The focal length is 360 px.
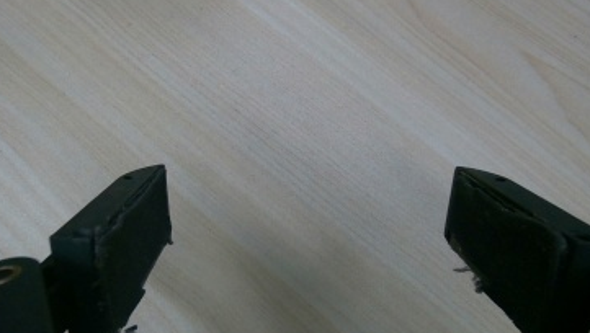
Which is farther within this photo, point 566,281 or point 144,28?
point 144,28

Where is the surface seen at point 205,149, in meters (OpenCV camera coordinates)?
(-0.036, -0.007, 0.139)

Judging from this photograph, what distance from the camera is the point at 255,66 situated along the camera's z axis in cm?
15.1

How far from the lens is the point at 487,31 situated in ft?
0.560

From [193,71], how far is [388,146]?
0.286ft

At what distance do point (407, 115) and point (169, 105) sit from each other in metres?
0.100

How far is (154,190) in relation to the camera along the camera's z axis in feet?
0.279

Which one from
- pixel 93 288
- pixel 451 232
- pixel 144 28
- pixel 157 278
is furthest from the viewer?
pixel 144 28

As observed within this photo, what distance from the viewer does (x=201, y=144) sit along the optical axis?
0.139m

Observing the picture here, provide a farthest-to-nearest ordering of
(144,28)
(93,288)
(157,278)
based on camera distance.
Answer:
1. (144,28)
2. (157,278)
3. (93,288)

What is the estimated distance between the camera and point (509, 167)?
154mm

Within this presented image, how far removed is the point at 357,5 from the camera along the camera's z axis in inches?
6.51

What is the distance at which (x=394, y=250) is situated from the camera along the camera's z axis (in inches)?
5.44

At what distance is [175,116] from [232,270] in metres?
0.064

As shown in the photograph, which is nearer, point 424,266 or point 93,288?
point 93,288

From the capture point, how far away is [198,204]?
13.3cm

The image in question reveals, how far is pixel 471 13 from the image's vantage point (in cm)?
17.2

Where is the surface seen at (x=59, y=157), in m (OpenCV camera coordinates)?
(-0.090, -0.003, 0.131)

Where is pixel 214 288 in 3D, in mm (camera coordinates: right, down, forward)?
(-29, 44, 126)

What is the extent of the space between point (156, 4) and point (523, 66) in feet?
0.557

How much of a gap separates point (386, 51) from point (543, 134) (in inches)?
3.04

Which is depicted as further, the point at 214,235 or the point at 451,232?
the point at 214,235

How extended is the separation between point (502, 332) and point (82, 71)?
193 mm
